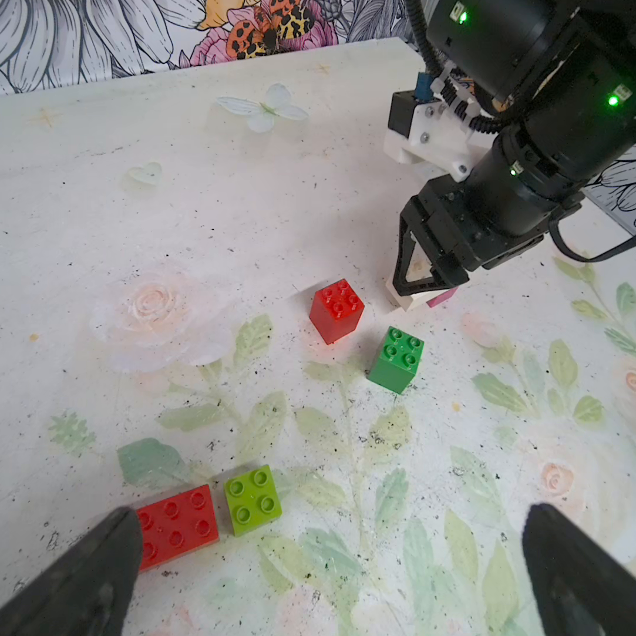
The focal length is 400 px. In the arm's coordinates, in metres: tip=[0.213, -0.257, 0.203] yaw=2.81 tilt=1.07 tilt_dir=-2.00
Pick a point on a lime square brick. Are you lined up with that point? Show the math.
Lime square brick: at (250, 490)
Going straight down, the gripper lands at: (284, 569)
Offset right in the picture ≈ -0.026 m
Offset up in the picture ≈ 0.040 m
Picture right, in the arm's axes = (cos(yaw), sin(yaw)) = (cos(2.81), sin(2.81)) = (-0.946, 0.326)
Picture up, in the arm's axes = (-sin(yaw), cos(yaw)) = (-0.326, -0.946)
Move = offset right · picture right + offset up · picture up = -0.026 · (-0.946, 0.326) + 0.040 · (-0.326, -0.946) = (0.012, -0.046) m
New position = tip + move = (0.213, -0.257) + (0.012, -0.046) = (0.225, -0.303) m
Distance to move = √(0.012² + (-0.046)²) = 0.048 m
Lined up (within 0.02 m)? 0.048 ≥ 0.02, so no
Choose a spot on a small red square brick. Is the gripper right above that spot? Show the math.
Small red square brick: at (336, 307)
Going straight down, the gripper lands at: (284, 569)
Offset right in the picture ≈ 0.027 m
Offset up in the picture ≈ 0.170 m
Picture right, in the arm's axes = (cos(yaw), sin(yaw)) = (cos(2.81), sin(2.81)) = (-0.946, 0.326)
Picture up, in the arm's axes = (-sin(yaw), cos(yaw)) = (-0.326, -0.946)
Move = offset right · picture right + offset up · picture up = 0.027 · (-0.946, 0.326) + 0.170 · (-0.326, -0.946) = (-0.081, -0.152) m
New position = tip + move = (0.213, -0.257) + (-0.081, -0.152) = (0.132, -0.409) m
Distance to move = √((-0.081)² + (-0.152)²) = 0.172 m
Lined up (within 0.02 m)? 0.172 ≥ 0.02, so no
